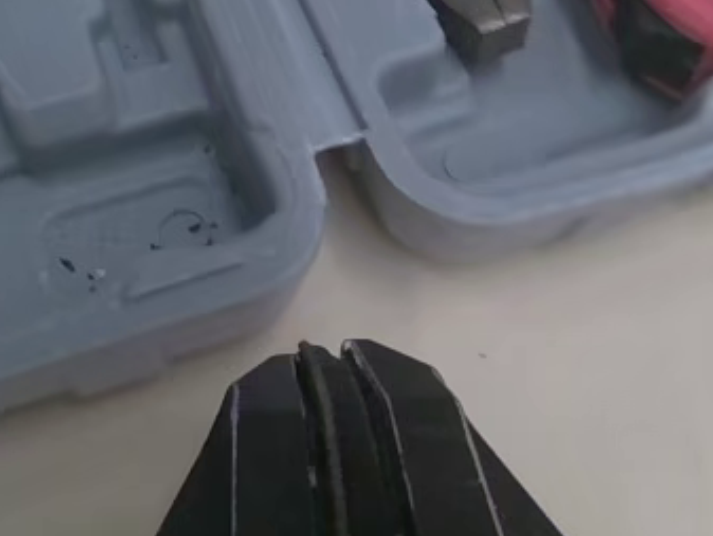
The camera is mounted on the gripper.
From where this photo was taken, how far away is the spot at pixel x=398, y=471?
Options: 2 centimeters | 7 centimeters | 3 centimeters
7 centimeters
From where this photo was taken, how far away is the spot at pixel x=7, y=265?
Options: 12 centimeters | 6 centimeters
12 centimeters
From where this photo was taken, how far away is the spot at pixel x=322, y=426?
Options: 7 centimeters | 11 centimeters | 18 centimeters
7 centimeters
